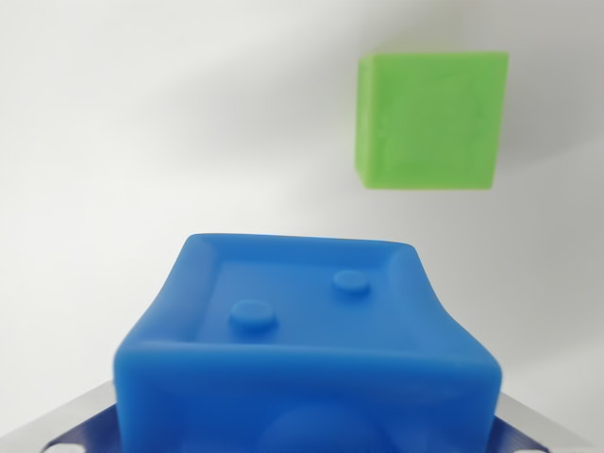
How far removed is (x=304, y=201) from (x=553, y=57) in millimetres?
142

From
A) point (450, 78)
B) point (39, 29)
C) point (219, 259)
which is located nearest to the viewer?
point (219, 259)

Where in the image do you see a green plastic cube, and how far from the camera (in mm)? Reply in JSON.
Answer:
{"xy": [429, 121], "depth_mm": 194}

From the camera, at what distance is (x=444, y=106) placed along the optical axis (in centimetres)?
19.2

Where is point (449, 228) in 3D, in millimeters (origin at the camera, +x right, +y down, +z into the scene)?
(77, 0, 261)

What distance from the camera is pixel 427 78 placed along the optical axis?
0.622 ft

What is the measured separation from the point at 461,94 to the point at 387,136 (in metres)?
0.033

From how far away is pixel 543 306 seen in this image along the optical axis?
274 mm

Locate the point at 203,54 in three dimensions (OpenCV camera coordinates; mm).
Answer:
(-52, -86, 237)

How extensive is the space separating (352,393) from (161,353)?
0.092 feet

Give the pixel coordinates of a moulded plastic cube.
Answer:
(308, 348)

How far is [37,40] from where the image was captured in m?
0.235

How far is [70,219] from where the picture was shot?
26.1 centimetres

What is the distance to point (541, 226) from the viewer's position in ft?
0.855

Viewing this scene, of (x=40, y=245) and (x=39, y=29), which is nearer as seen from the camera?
(x=39, y=29)

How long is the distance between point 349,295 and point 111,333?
23.4 cm

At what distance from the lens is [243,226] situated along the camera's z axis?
0.261 metres

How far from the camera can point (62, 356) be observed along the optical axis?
11.23 inches

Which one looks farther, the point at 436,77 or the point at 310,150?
the point at 310,150
